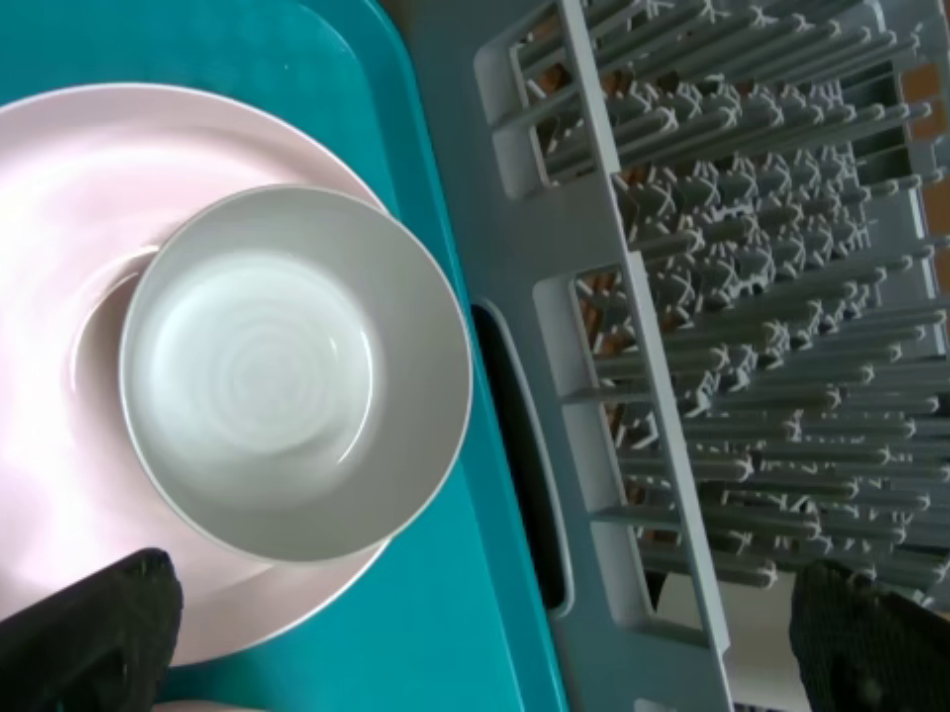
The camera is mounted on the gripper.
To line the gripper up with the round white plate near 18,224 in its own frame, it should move 14.1 cm left and 2.4 cm up.
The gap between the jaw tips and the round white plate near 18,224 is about 18.6 cm.
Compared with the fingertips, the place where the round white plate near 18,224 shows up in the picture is higher.
